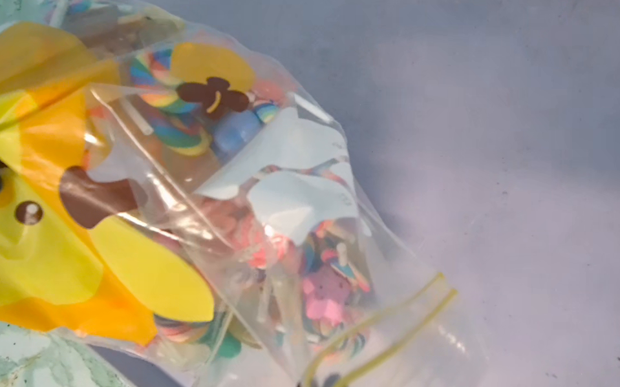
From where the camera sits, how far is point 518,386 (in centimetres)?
18.8

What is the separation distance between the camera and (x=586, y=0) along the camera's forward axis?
17.6cm

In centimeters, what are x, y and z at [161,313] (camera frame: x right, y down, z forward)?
(-4.6, 3.4, 13.7)

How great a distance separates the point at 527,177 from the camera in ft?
0.609

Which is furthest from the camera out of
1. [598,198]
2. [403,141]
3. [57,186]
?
[403,141]

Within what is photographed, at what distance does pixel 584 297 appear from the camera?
0.179m

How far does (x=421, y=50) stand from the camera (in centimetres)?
20.1

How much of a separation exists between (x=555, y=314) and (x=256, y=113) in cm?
14.3

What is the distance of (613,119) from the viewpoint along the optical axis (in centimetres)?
17.4

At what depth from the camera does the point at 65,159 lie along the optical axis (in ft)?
0.403

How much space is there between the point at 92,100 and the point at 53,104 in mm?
11

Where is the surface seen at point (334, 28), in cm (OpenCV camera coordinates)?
(1.3, -8.0, 21.7)

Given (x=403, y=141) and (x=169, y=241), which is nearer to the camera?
(x=169, y=241)

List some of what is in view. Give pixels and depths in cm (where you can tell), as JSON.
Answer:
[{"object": "tray", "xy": [603, 114], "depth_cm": 17.5}, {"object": "candies", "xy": [323, 291]}]

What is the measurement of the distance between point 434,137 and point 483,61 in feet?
0.124

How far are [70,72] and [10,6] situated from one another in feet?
0.869

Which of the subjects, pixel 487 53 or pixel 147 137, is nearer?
pixel 147 137

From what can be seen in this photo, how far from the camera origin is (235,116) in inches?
5.42
